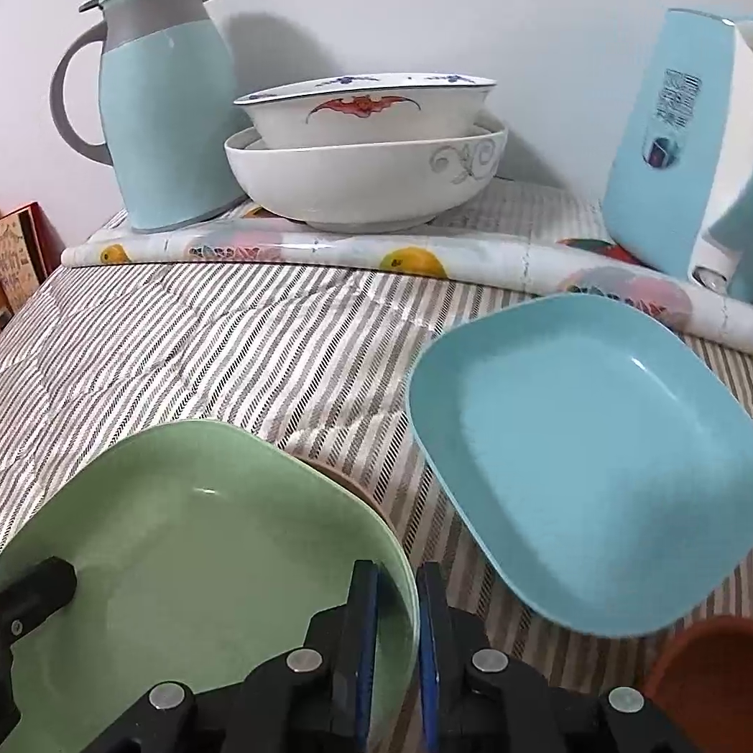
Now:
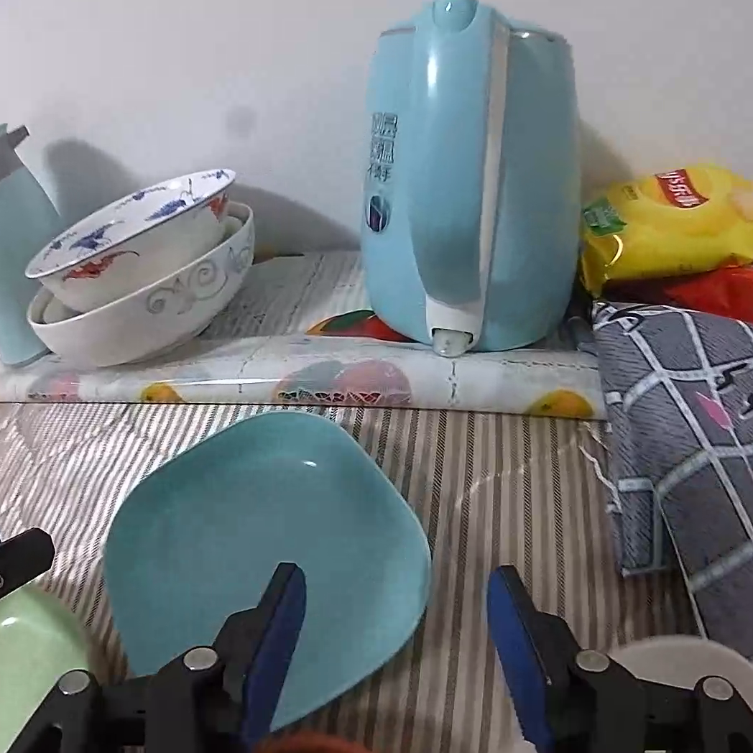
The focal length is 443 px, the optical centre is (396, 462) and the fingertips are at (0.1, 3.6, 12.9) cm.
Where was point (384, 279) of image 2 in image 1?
[643, 212]
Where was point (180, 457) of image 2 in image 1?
[485, 319]
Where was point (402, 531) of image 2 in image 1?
[746, 441]
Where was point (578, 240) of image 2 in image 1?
out of view
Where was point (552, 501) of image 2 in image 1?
out of view
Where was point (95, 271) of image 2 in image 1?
[366, 108]
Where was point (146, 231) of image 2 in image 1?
[430, 88]
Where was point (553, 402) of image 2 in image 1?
out of view
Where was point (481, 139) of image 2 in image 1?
out of view
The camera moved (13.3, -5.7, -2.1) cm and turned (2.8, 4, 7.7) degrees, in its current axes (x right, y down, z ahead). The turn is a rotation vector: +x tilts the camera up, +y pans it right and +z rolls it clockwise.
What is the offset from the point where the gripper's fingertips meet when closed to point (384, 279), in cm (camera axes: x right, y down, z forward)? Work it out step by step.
Same point in image 1: (643, 212)
Lens distortion: too large to triangulate
Estimated depth ≈ 25.5 cm
Right of the camera ≈ -0.8 cm
Down from the camera ≈ -11.3 cm
Offset = (right, down, depth) - fingertips = (-0.8, -11.3, 25.5) - (0.1, 3.6, 12.9) = (-0.9, -14.9, 12.6) cm
Would the fingertips close on that exact spot? no
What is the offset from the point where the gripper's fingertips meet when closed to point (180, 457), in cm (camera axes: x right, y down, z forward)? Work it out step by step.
Same point in image 1: (485, 319)
Lens distortion: too large to triangulate
Estimated depth ≈ 21.0 cm
Right of the camera ≈ -11.2 cm
Down from the camera ≈ -0.3 cm
Offset = (right, down, depth) - fingertips = (-11.2, -0.3, 21.0) - (0.1, 3.6, 12.9) = (-11.3, -3.9, 8.1) cm
Would the fingertips close on that exact spot? no
